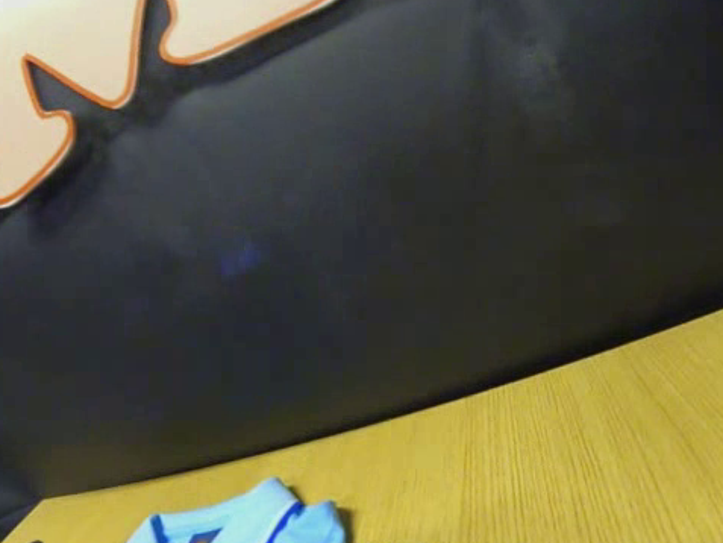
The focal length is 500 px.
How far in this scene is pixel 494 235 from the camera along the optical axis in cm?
33.4

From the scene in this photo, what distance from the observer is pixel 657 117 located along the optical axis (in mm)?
292

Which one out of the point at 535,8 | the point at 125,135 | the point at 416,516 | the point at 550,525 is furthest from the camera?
the point at 125,135

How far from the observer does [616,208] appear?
1.035ft

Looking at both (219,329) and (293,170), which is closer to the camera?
(293,170)

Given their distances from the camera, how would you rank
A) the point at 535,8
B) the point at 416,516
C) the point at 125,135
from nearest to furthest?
the point at 416,516 < the point at 535,8 < the point at 125,135

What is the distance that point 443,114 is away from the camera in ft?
1.040

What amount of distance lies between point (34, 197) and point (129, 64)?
0.155 metres

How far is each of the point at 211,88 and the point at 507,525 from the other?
38.1cm

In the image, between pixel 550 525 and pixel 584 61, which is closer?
pixel 550 525

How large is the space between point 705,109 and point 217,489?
0.549 metres

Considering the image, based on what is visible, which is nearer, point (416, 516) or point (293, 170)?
point (416, 516)

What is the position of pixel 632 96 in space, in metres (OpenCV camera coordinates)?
(0.187, -0.153, 0.291)

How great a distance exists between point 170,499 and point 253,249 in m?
0.289

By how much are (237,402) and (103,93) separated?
32.7 centimetres

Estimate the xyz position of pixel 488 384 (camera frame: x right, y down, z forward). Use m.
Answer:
(0.102, 0.102, 0.370)

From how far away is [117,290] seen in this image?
38.2cm

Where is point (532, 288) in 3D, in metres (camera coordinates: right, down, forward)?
(0.125, 0.012, 0.342)

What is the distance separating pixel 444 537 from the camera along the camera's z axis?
22.3 centimetres

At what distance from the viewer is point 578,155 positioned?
12.21 inches

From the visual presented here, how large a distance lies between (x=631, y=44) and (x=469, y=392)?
339 millimetres

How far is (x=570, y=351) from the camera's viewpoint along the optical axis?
352 mm

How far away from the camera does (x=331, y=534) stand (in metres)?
0.252
